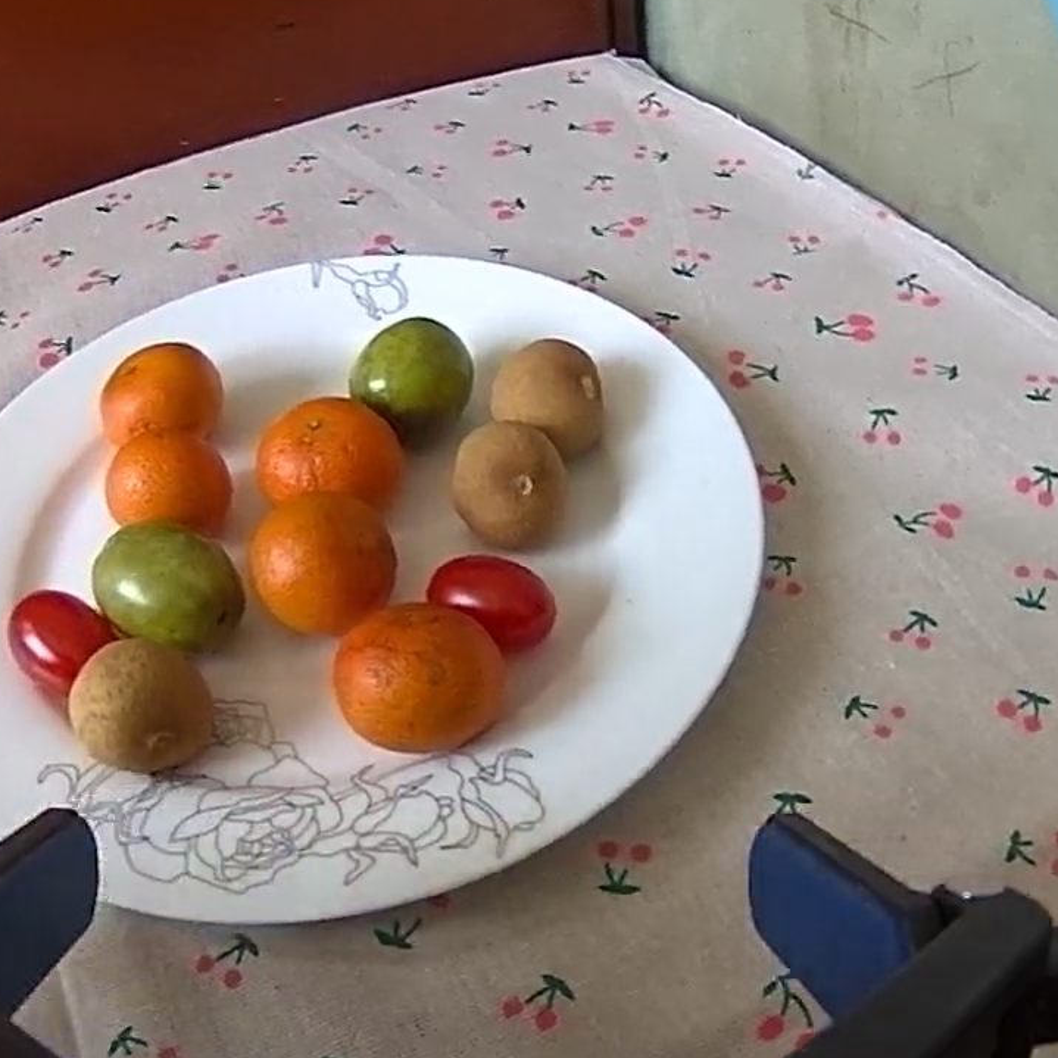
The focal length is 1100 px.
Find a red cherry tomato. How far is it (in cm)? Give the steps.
Location: (506, 596)
Edges: (446, 563), (550, 632)
Span in pixels = sqrt((550 - 446)^2 + (632 - 563)^2) = 125 px
True span ≈ 2.5 cm
Depth = focal length * true span / span in pixels = 1100 * 2.5 / 125 = 22.0 cm
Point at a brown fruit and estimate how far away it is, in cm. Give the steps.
Location: (506, 464)
Edges: (452, 485), (565, 485)
Span in pixels = 565 - 452 = 113 px
True span ≈ 2.4 cm
Depth = focal length * true span / span in pixels = 1100 * 2.4 / 113 = 23.4 cm
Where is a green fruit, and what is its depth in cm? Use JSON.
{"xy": [162, 583], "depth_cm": 22.1}
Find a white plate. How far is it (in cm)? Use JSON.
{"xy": [286, 823], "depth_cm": 19.8}
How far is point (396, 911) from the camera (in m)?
0.195
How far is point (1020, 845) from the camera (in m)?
0.181
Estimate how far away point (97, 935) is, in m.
0.195
